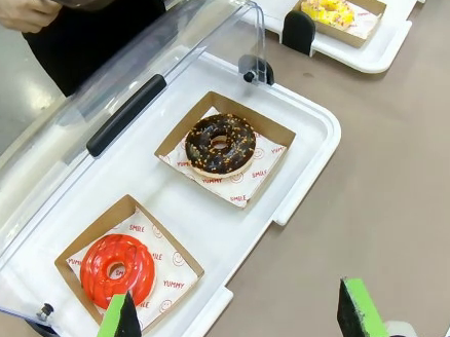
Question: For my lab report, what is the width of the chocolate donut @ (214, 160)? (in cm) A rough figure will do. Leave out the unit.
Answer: 9

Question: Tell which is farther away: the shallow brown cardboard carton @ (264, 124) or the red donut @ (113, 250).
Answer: shallow brown cardboard carton

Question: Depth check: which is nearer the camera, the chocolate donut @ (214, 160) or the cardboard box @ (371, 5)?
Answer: chocolate donut

